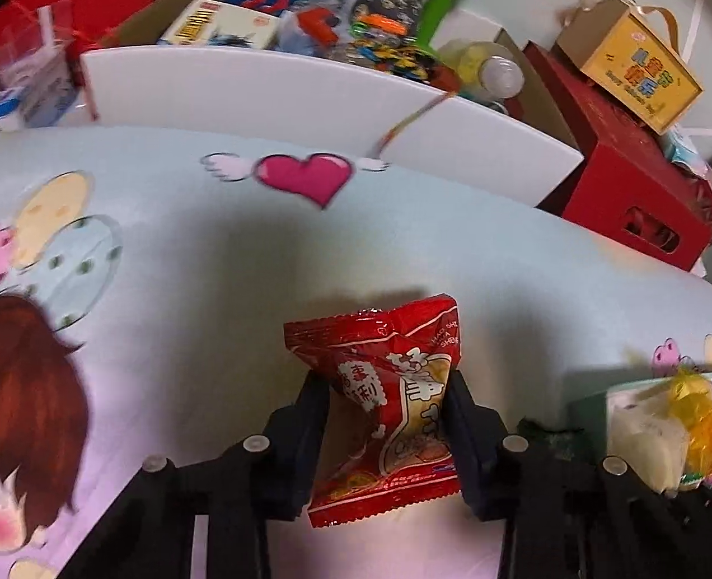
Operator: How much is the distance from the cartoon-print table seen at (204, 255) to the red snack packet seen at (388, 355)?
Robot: 101 millimeters
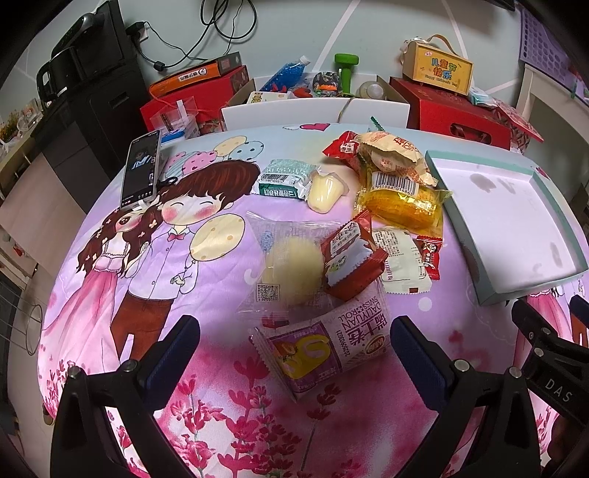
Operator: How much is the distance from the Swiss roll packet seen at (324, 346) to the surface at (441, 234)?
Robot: 167 millimeters
